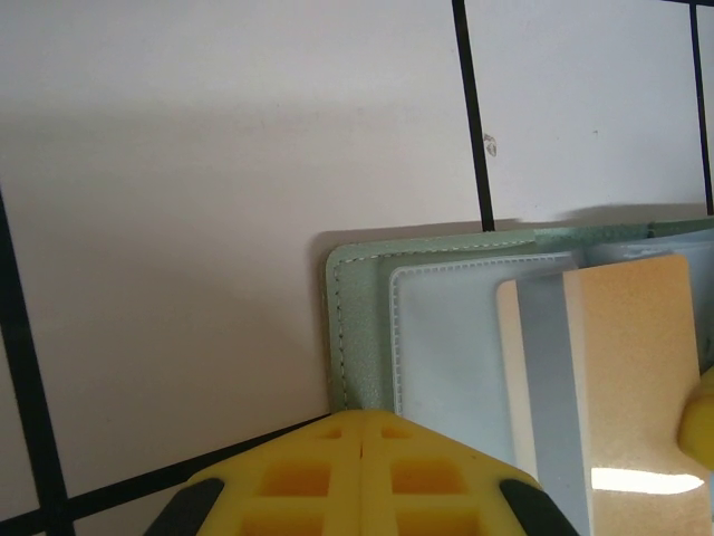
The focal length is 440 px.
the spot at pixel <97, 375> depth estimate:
3.0 in
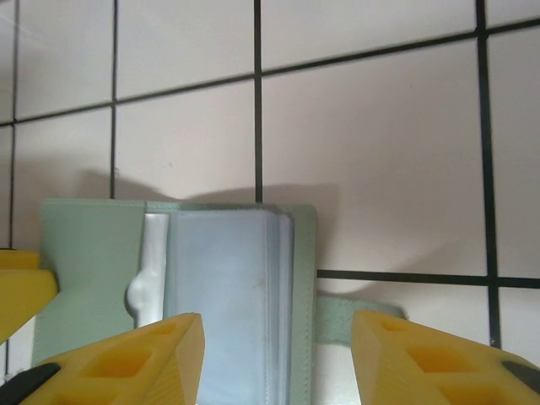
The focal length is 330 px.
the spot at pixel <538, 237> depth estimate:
4.9 in
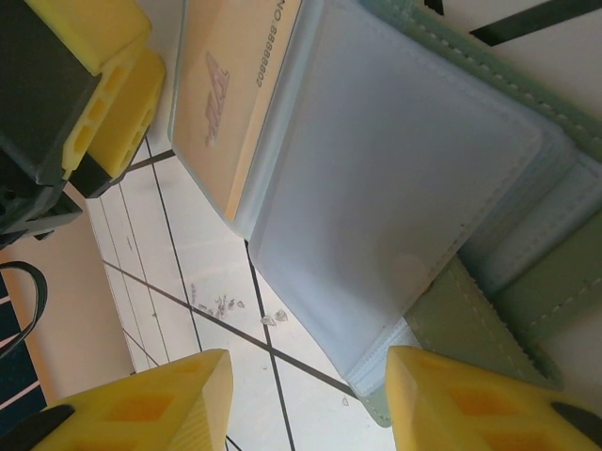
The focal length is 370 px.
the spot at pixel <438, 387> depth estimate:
2.7 in
